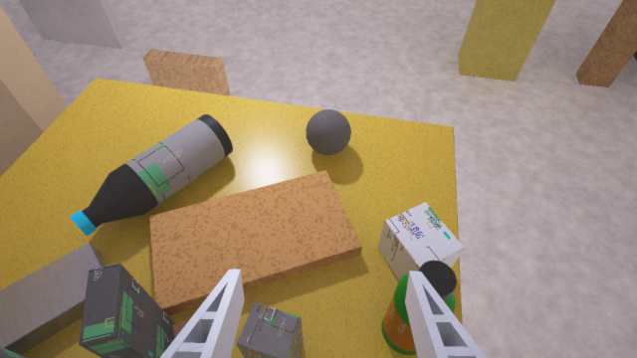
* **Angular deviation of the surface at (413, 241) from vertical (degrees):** 90
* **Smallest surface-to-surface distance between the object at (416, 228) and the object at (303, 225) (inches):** 0.9
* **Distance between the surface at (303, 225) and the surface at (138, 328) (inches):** 8.4
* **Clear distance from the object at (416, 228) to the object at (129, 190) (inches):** 9.6
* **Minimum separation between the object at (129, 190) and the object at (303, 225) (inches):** 0.3
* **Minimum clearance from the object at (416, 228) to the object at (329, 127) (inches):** 5.8
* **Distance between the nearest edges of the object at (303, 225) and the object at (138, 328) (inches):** 0.4
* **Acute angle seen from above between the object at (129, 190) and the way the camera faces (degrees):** 41
